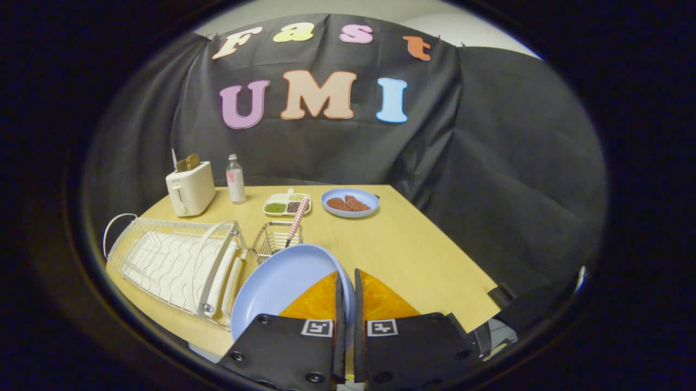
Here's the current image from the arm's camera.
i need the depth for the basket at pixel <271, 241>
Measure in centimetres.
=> 41.1 centimetres
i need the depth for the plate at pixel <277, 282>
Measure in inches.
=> 7.9 inches
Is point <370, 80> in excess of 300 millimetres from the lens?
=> Yep
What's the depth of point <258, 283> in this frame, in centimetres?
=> 20.1 centimetres
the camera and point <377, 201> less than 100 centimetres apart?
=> Yep
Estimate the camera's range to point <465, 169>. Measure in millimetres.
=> 795 millimetres
